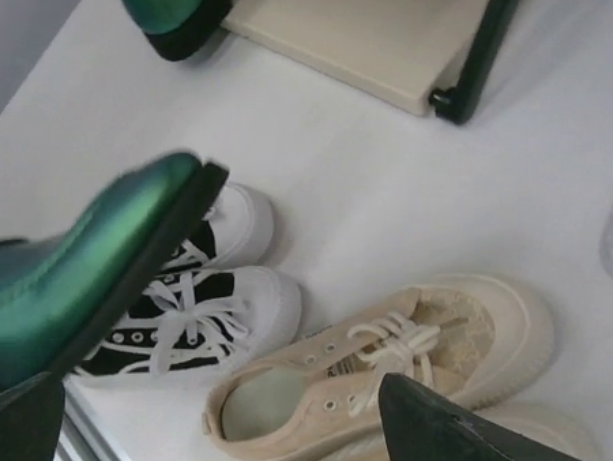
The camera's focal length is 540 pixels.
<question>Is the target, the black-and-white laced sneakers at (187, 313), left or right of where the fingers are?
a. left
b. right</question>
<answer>a</answer>
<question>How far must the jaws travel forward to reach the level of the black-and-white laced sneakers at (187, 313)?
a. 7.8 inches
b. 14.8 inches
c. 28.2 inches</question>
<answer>a</answer>
